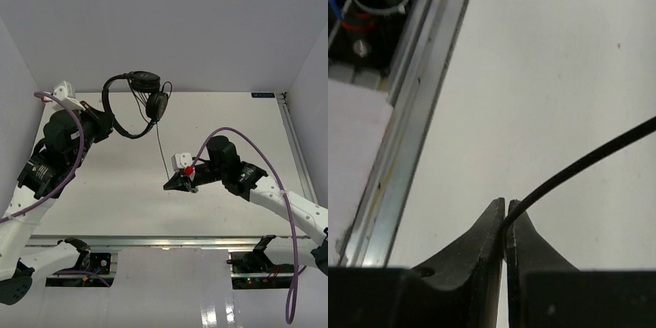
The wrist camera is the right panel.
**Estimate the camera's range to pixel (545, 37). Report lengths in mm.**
457 mm

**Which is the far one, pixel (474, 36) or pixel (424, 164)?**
Pixel (474, 36)

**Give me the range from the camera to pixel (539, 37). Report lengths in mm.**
456 mm

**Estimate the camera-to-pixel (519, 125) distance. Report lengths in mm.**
405 mm

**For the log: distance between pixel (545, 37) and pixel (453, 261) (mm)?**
424 mm

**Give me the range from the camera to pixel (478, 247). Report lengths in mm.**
94 mm

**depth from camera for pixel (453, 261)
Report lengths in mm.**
84 mm

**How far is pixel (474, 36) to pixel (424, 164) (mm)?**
179 mm

